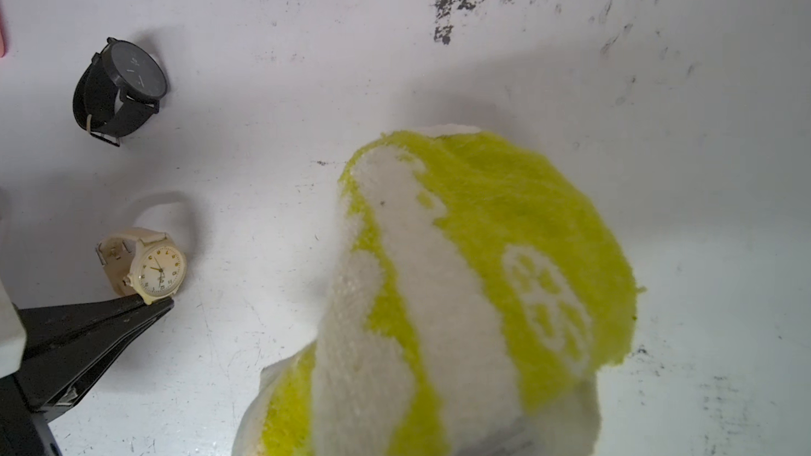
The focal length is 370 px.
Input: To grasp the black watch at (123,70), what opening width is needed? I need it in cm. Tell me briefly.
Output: Just about 5.9cm.
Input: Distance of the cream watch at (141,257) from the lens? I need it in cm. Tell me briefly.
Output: 21.7cm or so.
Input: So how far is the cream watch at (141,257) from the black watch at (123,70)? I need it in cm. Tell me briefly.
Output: 11.4cm or so.
